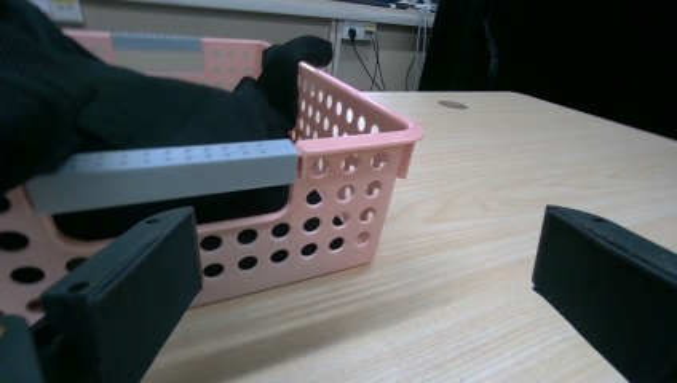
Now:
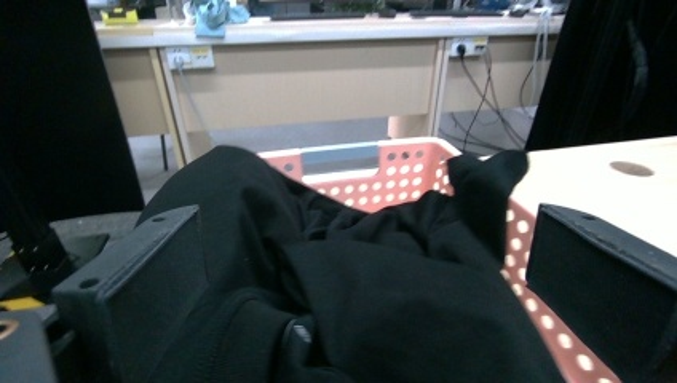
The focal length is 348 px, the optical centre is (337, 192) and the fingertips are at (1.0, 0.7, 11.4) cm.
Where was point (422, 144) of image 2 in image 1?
[248, 44]
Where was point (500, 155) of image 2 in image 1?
[302, 38]
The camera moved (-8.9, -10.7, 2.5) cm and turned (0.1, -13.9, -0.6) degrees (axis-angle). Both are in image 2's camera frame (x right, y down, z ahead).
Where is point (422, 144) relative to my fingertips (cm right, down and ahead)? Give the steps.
In image 1: (248, 44)
Lens distortion: small
Corrected for the turn = (248, 44) rotated by (-0.1, 13.9, 0.6) degrees = (336, 49)
Shift in y = 49 − 144 = -95 px
Pixels from centre = 49 − 192 = -143 px
Depth = (focal length × move down − pixels from centre × move ahead) / shift = (348 × (-10.7) − (-143) × 2.5) / (-95) = (-3723.6 − (-357.5)) / (-95) = -3366.1 / (-95) = 35.4 cm
Right of the camera = (x − centre x) × depth / focal length = (422 − 337) × 35.4 / 348 = 8.6 cm
Down from the camera = (y − centre y) × depth / focal length = (144 − 192) × 35.4 / 348 = -4.9 cm
From the fingertips = (right, down, depth) − fingertips = (8.6, -4.9, 35.4) − (1.0, 0.7, 11.4) = (7.6, -5.6, 24.0) cm
Would closing now pinch that exact spot? no
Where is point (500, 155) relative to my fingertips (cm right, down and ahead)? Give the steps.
In image 1: (302, 38)
Lens distortion: small
Corrected for the turn = (302, 38) rotated by (-0.1, 13.9, 0.6) degrees = (389, 38)
Shift in y = 38 − 155 = -117 px
Pixels from centre = 38 − 192 = -154 px
Depth = (focal length × move down − pixels from centre × move ahead) / shift = (348 × (-10.7) − (-154) × 2.5) / (-117) = (-3723.6 − (-385)) / (-117) = -3338.6 / (-117) = 28.5 cm
Right of the camera = (x − centre x) × depth / focal length = (500 − 337) × 28.5 / 348 = 13.3 cm
Down from the camera = (y − centre y) × depth / focal length = (155 − 192) × 28.5 / 348 = -3.0 cm
From the fingertips = (right, down, depth) − fingertips = (13.3, -3.0, 28.5) − (1.0, 0.7, 11.4) = (12.3, -3.7, 17.1) cm
Would closing now pinch that exact spot? no
